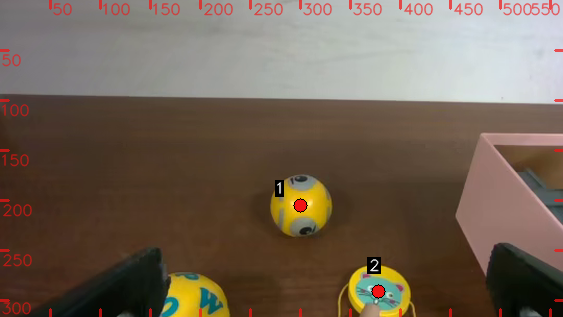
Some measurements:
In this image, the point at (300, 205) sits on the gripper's left.
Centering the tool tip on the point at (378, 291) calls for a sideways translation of 3.9 cm to the right.
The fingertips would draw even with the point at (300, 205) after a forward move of 17.8 cm.
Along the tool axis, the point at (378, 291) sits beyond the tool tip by 12.1 cm.
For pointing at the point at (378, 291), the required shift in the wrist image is down.
